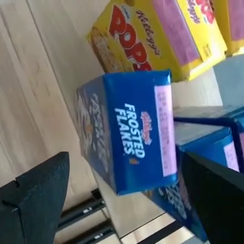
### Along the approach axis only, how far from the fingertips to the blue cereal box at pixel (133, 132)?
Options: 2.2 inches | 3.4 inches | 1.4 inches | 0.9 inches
0.9 inches

